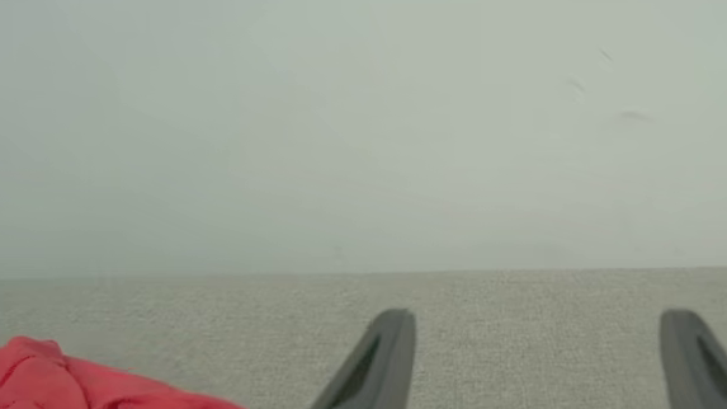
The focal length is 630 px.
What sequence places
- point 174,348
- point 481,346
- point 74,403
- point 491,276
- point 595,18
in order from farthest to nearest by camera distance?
point 595,18
point 491,276
point 174,348
point 481,346
point 74,403

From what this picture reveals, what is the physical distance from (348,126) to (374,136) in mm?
24

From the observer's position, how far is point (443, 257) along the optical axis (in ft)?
1.979

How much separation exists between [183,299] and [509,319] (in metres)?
0.206

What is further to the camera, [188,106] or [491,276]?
[188,106]

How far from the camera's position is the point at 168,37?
58.1 centimetres

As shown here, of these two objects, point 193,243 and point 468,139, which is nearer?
point 468,139

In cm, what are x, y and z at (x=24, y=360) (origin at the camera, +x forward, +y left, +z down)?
(29.2, 13.9, 6.6)

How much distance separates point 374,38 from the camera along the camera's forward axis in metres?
0.546

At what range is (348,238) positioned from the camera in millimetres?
615

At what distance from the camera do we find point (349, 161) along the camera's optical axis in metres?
0.588

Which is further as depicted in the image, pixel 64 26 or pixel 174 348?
pixel 64 26

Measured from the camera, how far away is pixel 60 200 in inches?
25.82

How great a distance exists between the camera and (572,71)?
51.9 cm

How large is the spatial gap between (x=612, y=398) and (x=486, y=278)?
15.2cm

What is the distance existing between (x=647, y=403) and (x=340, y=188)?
38.4 cm

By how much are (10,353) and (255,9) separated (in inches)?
13.63

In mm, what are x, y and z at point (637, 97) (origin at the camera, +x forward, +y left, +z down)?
(514, -233, -97)

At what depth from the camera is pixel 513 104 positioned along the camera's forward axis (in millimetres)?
540

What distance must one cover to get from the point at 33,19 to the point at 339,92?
0.812 feet

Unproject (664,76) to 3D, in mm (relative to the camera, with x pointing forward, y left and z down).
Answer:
(503, -252, -113)

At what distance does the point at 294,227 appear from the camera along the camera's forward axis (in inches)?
24.49

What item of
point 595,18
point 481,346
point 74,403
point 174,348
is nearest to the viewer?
point 74,403
